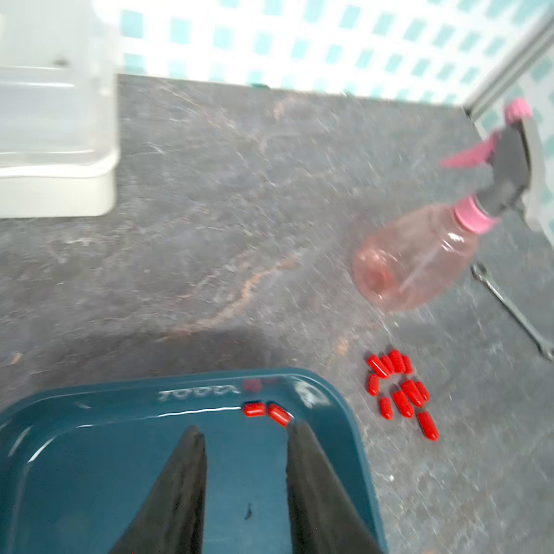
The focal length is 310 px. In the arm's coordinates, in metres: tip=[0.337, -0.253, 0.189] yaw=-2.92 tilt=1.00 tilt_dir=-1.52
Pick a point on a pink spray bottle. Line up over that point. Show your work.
Pink spray bottle: pixel (414, 256)
Spot straight below the gripper: (185, 451)
Error right in the image ≈ 0.191 m
Error up in the image ≈ 0.149 m
Image right, in the arm's axes = (cos(yaw), sin(yaw)) = (cos(-2.92), sin(-2.92)) = (-0.976, -0.220)
Image up, in the arm's axes = (-sin(yaw), cos(yaw)) = (0.220, -0.976)
Move = error right · image right + error up · image up = 0.191 · (-0.976, -0.220) + 0.149 · (0.220, -0.976) = (-0.154, -0.187) m
Goal = tip + move = (0.337, -0.253) + (-0.154, -0.187) = (0.183, -0.440) m
Length of the move = √((-0.154)² + (-0.187)²) = 0.242 m
Lined up before the move (within 0.02 m)? 0.242 ≥ 0.02, so no
